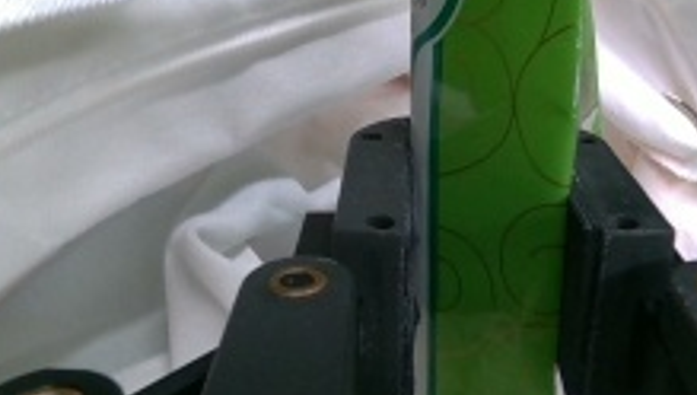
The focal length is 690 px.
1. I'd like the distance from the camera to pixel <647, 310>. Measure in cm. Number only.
7.6
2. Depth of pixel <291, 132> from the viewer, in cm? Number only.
21.2
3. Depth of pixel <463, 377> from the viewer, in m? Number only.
0.092
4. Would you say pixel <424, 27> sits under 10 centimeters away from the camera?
Yes.
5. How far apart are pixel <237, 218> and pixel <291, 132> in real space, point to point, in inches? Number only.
1.4
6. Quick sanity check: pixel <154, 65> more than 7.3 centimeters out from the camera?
Yes.
